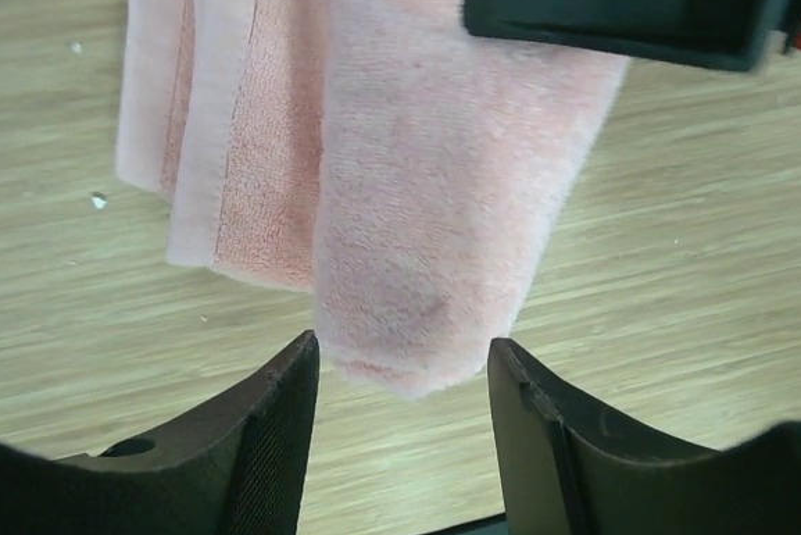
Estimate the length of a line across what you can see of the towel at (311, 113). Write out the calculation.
Actual span ≈ 15.9 cm
Endpoints: (129, 31), (554, 223)
Apparent span = √((554 - 129)² + (223 - 31)²) = 466 px
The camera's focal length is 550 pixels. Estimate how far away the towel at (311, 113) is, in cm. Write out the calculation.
Depth = focal length · actual span / apparent span = 550 · 15.9 / 466 = 18.8 cm
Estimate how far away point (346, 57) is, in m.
0.166
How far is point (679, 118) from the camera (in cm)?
24.0
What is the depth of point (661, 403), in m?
0.303
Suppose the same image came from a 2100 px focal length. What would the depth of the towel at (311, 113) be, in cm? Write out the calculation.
Depth = focal length · actual span / apparent span = 2100 · 15.9 / 466 = 71.7 cm
